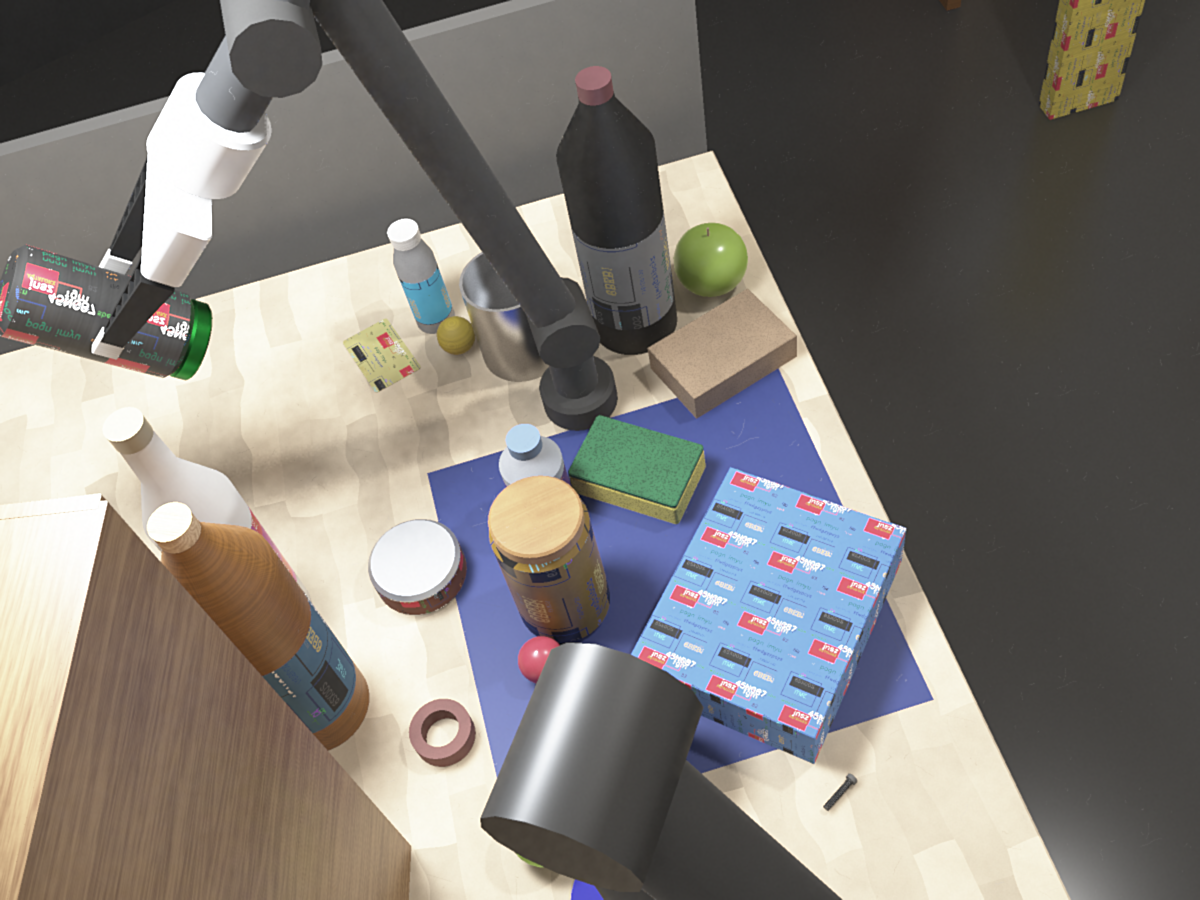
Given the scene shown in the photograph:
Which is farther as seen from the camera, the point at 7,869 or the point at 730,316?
the point at 730,316

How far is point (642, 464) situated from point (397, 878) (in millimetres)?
413

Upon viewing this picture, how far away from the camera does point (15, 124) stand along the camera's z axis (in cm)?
300.7

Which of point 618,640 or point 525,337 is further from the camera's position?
point 525,337

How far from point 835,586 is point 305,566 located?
1.615 ft

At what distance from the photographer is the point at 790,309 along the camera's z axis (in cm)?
234.4

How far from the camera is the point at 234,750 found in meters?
0.659

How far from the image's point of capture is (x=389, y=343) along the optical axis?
128.7 centimetres

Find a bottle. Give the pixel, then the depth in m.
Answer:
(265, 618), 0.867 m

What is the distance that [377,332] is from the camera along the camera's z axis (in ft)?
4.260

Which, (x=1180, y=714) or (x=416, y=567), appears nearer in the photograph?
(x=416, y=567)

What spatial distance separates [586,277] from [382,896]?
582mm

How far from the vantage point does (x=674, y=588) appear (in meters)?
1.014

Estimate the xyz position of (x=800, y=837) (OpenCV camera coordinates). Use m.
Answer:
(0.155, 0.300, 0.943)

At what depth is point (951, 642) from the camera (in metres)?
1.920

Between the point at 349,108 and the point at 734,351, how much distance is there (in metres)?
0.494

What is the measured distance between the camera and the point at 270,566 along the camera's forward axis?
0.867m

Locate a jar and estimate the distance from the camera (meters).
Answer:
(549, 558), 0.945 meters

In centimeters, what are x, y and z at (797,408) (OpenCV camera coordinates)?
(19.0, -4.0, 117.0)
